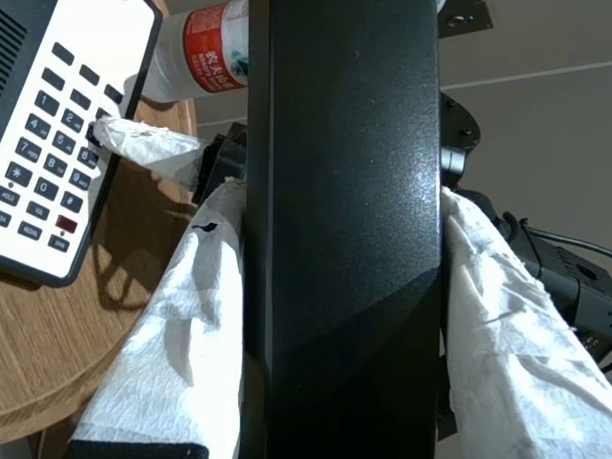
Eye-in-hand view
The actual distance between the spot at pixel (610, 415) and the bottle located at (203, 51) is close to 15.5 in.
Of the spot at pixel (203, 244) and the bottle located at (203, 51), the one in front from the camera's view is the spot at pixel (203, 244).
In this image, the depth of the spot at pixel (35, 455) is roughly 30.3 in.
